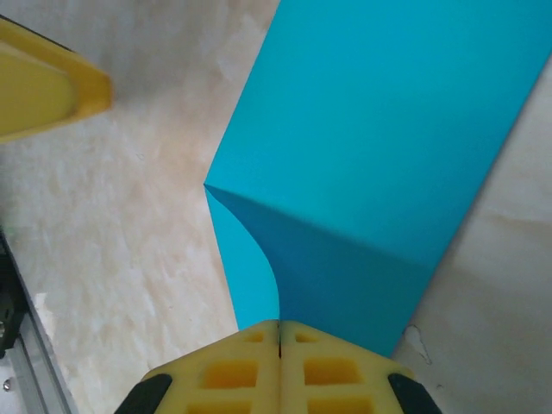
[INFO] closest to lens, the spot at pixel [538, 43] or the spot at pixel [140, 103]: the spot at pixel [538, 43]
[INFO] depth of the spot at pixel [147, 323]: 7.5 inches
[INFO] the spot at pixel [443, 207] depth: 4.1 inches
